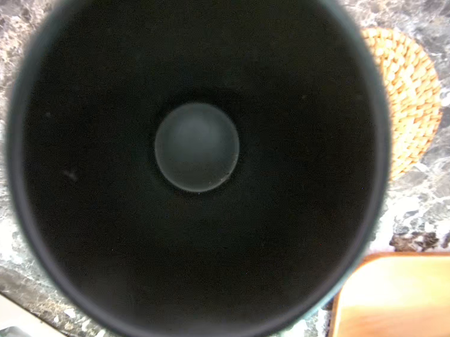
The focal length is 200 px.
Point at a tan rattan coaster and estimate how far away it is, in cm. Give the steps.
Pixel: (406, 65)
Edge pixels: (395, 30), (420, 157)
Size in pixels = √((420 - 395)² + (157 - 30)²) = 129 px
Real size ≈ 8.3 cm
Distance = focal length × real size / size in pixels = 200 × 8.3 / 129 = 12.9 cm
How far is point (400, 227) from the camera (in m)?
0.161
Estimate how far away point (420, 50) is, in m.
0.130
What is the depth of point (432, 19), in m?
0.129
